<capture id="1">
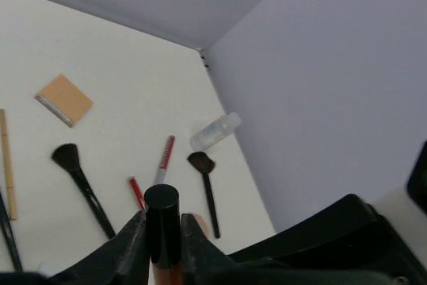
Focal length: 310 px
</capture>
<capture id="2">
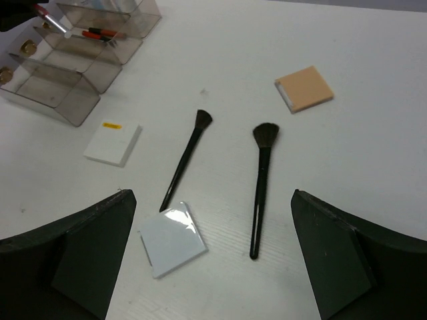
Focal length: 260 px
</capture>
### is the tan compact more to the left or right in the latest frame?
right

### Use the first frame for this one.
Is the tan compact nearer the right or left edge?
left

